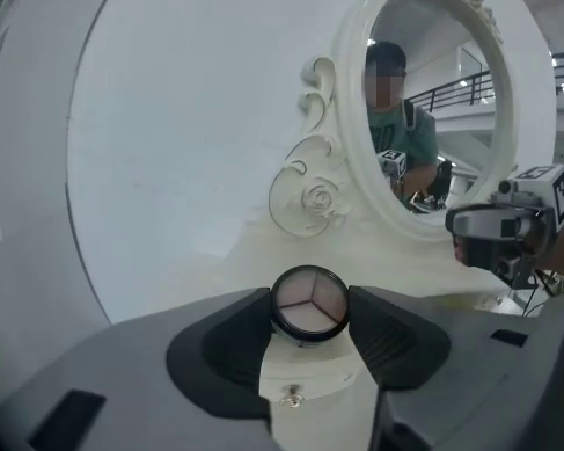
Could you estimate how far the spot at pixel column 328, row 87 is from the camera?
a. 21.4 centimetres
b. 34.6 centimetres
a. 21.4 centimetres

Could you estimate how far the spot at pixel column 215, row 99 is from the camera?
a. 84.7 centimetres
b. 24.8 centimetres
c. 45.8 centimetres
b. 24.8 centimetres

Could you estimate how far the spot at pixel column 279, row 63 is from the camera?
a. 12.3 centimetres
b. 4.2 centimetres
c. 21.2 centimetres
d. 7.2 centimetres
c. 21.2 centimetres

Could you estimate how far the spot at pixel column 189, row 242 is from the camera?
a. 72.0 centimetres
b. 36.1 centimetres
b. 36.1 centimetres

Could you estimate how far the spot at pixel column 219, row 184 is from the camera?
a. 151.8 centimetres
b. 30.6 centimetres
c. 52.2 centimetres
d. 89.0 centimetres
b. 30.6 centimetres

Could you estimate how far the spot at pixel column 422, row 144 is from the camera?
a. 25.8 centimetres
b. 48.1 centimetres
a. 25.8 centimetres

